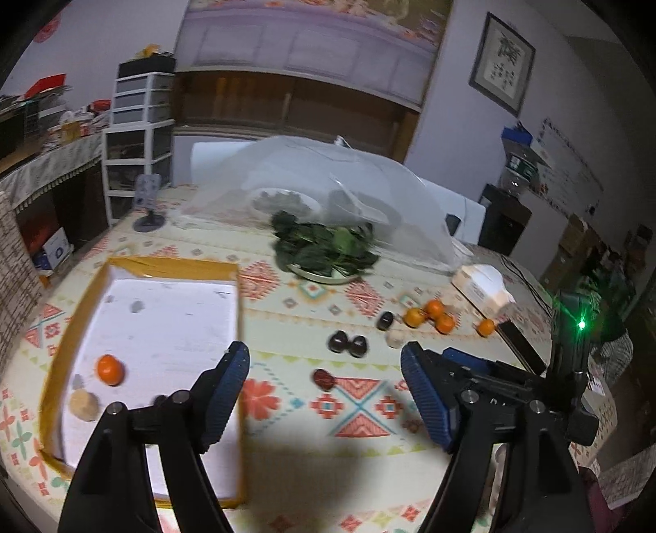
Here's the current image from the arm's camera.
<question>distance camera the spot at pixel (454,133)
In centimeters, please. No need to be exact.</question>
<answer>127 cm</answer>
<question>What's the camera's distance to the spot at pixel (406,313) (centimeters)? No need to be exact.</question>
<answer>41 cm</answer>
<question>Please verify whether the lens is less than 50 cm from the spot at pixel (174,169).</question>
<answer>no</answer>
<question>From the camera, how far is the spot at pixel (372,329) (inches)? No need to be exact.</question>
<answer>15 in</answer>
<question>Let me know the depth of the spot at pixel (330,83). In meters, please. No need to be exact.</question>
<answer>1.10 m</answer>
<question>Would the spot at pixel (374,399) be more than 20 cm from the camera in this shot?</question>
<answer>yes</answer>
